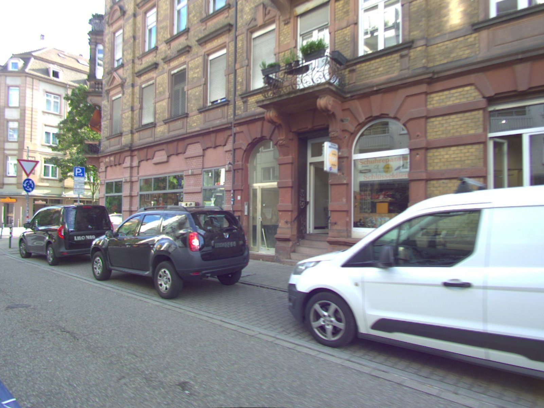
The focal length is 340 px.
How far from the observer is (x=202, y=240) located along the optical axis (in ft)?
19.4

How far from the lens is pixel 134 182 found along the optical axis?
1582cm

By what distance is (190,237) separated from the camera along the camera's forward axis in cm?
582

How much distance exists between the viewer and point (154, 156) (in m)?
14.9

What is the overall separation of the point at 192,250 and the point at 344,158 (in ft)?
16.3

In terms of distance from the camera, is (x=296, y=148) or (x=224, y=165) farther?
(x=224, y=165)

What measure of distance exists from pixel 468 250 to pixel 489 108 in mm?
5351

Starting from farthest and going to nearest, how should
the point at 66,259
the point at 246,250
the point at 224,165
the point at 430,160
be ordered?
the point at 224,165
the point at 66,259
the point at 430,160
the point at 246,250

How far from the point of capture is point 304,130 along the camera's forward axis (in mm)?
9916

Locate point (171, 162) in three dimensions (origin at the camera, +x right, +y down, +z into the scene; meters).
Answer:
(-4.26, -1.72, 14.13)

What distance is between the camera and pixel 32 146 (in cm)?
3379

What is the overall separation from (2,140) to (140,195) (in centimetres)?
2829

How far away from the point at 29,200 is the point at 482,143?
39.4m

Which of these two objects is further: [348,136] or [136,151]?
[136,151]

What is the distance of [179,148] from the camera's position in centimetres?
1375

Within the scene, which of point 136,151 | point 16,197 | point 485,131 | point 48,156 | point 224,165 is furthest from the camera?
point 48,156

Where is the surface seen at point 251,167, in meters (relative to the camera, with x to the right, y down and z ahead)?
(-0.73, -1.23, 11.74)

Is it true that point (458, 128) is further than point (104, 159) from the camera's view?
No

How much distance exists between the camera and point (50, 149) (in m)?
30.6

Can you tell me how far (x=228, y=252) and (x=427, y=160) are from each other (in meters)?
4.91

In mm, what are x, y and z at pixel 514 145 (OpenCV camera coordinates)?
(6557, -1548, 9651)

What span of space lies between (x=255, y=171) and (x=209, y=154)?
2069 millimetres

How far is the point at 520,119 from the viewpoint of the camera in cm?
1018
